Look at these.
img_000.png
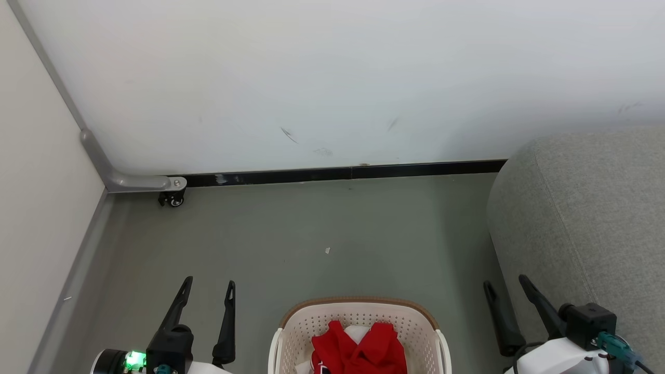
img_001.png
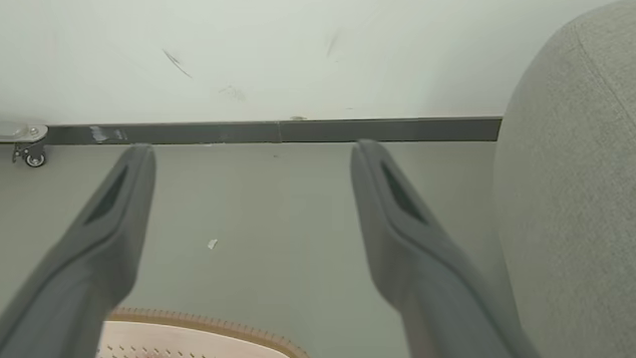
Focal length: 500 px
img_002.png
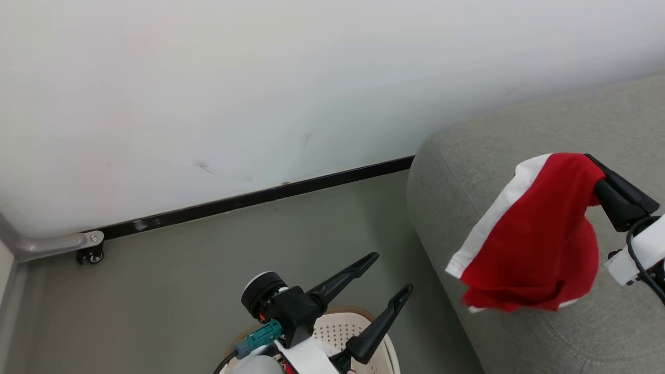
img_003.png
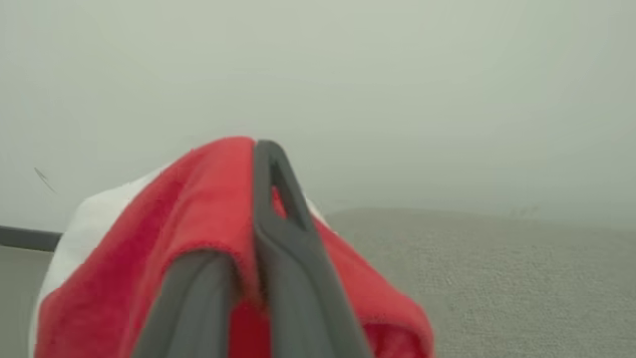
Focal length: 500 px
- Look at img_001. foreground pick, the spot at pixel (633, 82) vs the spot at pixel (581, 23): The spot at pixel (633, 82).
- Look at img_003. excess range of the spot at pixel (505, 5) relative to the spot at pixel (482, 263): 18.2 cm.
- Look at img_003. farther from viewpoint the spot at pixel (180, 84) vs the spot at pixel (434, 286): The spot at pixel (180, 84).
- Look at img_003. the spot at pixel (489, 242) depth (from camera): 49.7 cm.
